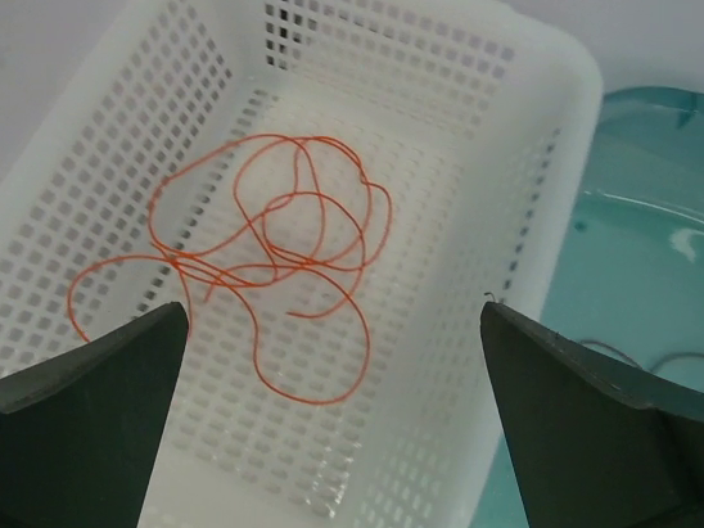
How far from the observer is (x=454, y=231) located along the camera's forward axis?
0.346 metres

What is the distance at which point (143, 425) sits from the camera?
117 millimetres

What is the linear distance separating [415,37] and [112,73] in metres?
0.180

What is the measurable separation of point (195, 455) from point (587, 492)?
0.893ft

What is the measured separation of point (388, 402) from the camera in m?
0.317

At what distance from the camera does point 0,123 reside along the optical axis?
23.5cm

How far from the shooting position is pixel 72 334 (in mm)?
298

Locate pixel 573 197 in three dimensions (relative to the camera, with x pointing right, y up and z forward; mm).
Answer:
(112, 34, 257)

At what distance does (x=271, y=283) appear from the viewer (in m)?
0.337

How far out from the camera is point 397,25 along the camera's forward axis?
31.1cm

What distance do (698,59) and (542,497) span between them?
0.973ft

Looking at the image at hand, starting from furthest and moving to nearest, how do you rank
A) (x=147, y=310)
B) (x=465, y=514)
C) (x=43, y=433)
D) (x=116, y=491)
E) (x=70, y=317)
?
(x=147, y=310)
(x=70, y=317)
(x=465, y=514)
(x=116, y=491)
(x=43, y=433)

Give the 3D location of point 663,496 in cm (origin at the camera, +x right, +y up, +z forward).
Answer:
(4.2, -3.1, 6.9)

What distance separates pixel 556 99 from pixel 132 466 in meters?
0.276

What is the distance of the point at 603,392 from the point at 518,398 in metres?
0.041

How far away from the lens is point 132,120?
11.56 inches

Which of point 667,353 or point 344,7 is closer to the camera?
point 344,7

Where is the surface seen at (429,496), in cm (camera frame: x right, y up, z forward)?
(3.5, -10.6, 23.1)

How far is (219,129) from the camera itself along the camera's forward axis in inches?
14.41

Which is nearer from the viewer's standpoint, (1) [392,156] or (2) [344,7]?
(2) [344,7]

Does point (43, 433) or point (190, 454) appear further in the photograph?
point (190, 454)

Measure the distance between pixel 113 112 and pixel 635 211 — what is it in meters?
0.352

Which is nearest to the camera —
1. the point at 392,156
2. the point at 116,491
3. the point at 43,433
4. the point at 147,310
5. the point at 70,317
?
the point at 43,433
